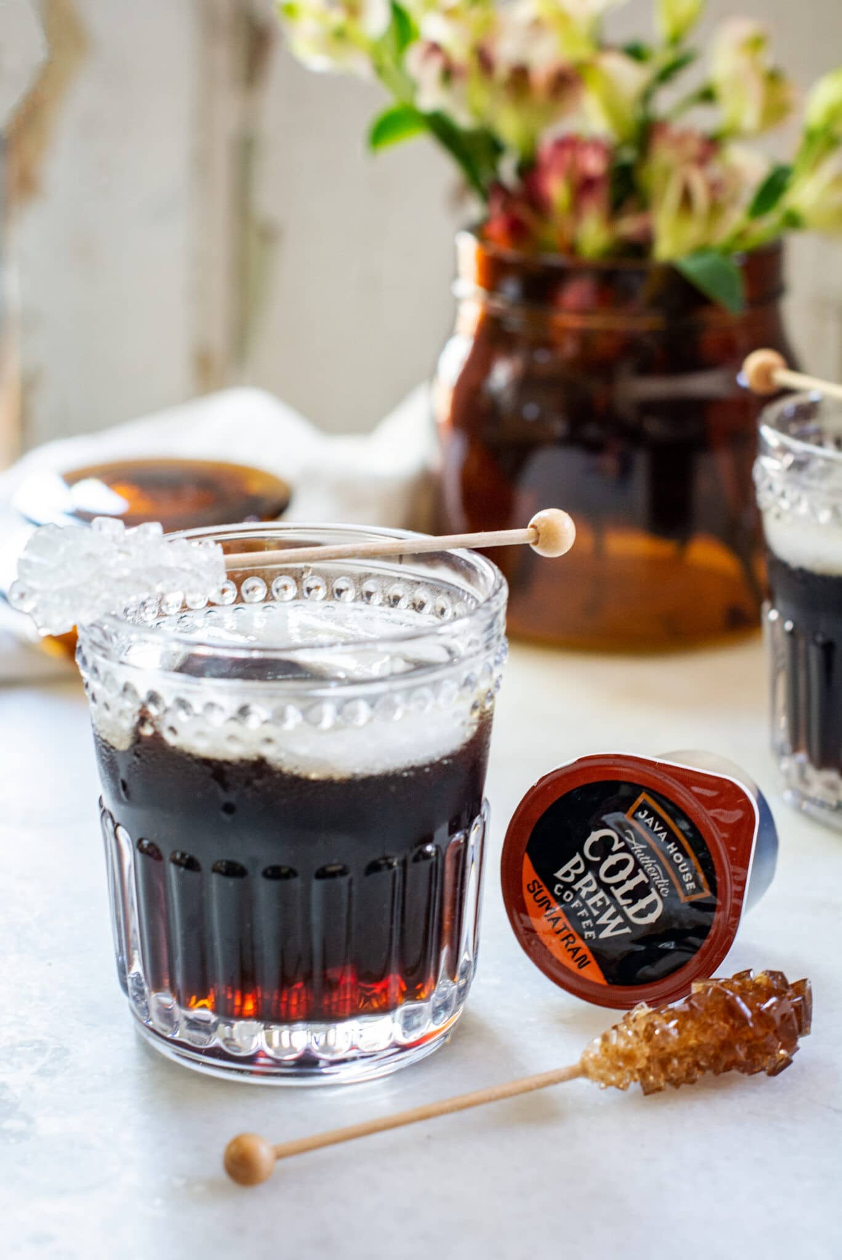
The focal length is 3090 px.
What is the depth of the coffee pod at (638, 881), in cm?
64.4
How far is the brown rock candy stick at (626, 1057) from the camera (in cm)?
62.3
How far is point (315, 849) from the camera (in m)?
0.62
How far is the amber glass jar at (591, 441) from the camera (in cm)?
84.3
